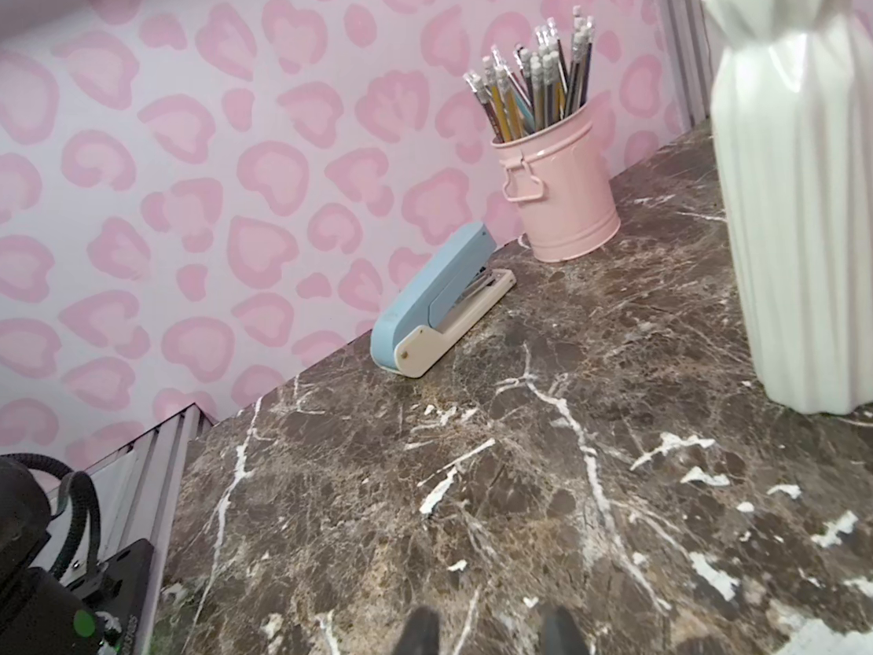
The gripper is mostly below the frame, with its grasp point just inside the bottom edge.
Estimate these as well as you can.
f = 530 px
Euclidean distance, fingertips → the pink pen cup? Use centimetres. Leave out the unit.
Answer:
41.5
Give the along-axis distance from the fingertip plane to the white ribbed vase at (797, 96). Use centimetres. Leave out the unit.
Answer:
13.9
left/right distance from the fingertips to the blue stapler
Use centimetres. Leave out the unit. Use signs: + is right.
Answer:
-3.2
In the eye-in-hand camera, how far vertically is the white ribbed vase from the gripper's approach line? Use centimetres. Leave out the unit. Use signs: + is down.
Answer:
-7.5
